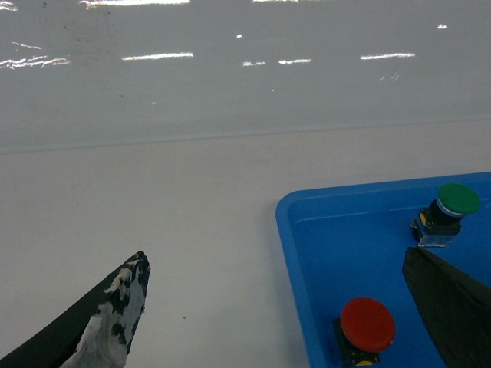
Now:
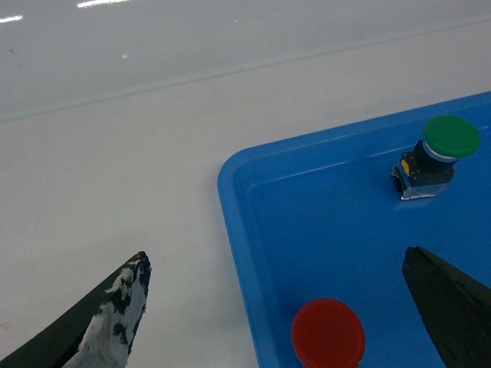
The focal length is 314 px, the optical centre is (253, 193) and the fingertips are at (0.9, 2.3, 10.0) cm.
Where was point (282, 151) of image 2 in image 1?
[327, 196]
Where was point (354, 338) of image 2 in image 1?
[388, 325]
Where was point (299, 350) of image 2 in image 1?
[347, 330]
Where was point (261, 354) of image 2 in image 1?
[310, 345]
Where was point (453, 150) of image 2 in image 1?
[460, 208]
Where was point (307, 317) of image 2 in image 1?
[353, 307]
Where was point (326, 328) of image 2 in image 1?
[367, 316]
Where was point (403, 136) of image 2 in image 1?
[420, 197]
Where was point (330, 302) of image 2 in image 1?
[369, 299]
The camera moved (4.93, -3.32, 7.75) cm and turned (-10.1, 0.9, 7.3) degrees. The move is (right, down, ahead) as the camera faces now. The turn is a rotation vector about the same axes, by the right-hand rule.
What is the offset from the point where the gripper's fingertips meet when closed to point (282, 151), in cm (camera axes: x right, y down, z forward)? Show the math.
Same point in image 1: (327, 196)
Lens distortion: small
With the camera's turn undone = (327, 196) rotated by (10.1, -0.9, -7.3) degrees = (319, 131)
Disparity in x = 319 - 282 = 37 px
Pixels from centre = 319 - 253 = 66 px
Depth = (focal length * move right - pixels from centre * move ahead) / disparity = (314 * 4.93 - 66 * 7.75) / 37 = (1548.02 - 511.5) / 37 = 1036.52 / 37 = 28.0 cm
Right of the camera = (x - centre x) * depth / focal length = (282 - 253) * 28.0 / 314 = 2.6 cm
Down from the camera = (y - centre y) * depth / focal length = (151 - 193) * 28.0 / 314 = -3.7 cm
Offset = (right, down, depth) - fingertips = (2.6, -3.7, 28.0) - (0.9, 2.3, 10.0) = (1.7, -6.0, 18.0) cm
Would the fingertips close on that exact spot? no
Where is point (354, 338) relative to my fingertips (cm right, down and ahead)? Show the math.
Same point in image 1: (388, 325)
Lens distortion: small
With the camera's turn undone = (388, 325) rotated by (10.1, -0.9, -7.3) degrees = (387, 247)
Disparity in y = 247 - 338 = -91 px
Pixels from centre = 247 - 193 = 54 px
Depth = (focal length * move down - pixels from centre * move ahead) / disparity = (314 * (-3.32) - 54 * 7.75) / (-91) = (-1042.48 - 418.5) / (-91) = -1460.98 / (-91) = 16.1 cm
Right of the camera = (x - centre x) * depth / focal length = (354 - 253) * 16.1 / 314 = 5.2 cm
Down from the camera = (y - centre y) * depth / focal length = (338 - 193) * 16.1 / 314 = 7.4 cm
Offset = (right, down, depth) - fingertips = (5.2, 7.4, 16.1) - (0.9, 2.3, 10.0) = (4.3, 5.1, 6.1) cm
Would the fingertips close on that exact spot? no
